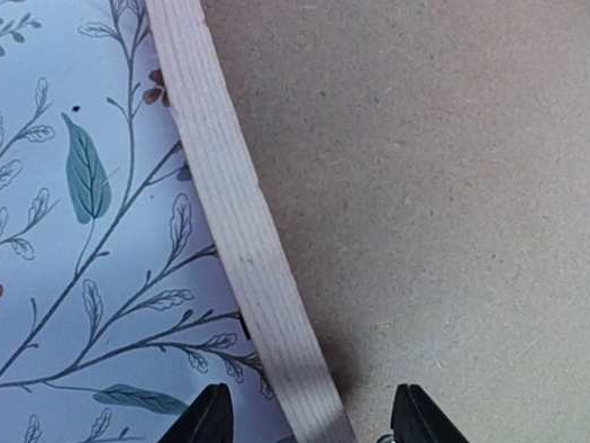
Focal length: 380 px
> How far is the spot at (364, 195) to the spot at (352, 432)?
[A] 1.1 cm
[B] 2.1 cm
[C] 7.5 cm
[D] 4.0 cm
[C]
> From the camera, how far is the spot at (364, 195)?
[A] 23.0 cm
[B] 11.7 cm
[B]
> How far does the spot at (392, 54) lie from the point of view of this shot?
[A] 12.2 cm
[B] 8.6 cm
[A]
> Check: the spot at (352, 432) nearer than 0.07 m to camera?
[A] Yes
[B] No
[B]
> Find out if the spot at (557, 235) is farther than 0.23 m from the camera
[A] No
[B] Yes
[A]
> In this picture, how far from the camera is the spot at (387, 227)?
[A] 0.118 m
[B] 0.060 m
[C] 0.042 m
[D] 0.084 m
[A]
